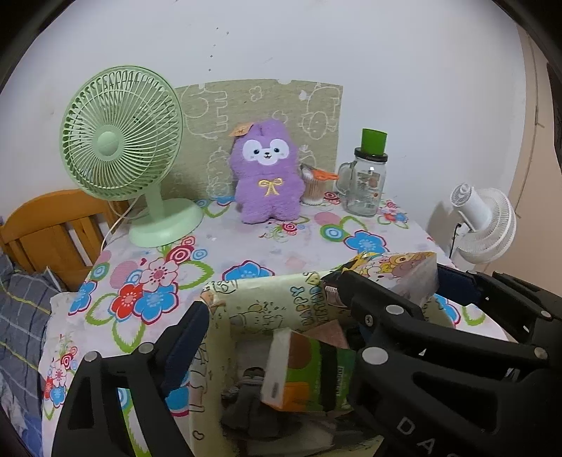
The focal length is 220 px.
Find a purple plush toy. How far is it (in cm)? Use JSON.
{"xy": [267, 176], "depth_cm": 38.4}
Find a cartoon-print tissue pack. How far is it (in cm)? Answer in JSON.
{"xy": [396, 271], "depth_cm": 10.6}
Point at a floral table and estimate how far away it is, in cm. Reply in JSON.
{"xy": [368, 242], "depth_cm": 37.4}
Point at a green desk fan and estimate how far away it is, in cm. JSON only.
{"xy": [121, 140], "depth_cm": 20.1}
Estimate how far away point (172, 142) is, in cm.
25.7
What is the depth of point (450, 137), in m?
0.490
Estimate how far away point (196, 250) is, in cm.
35.0
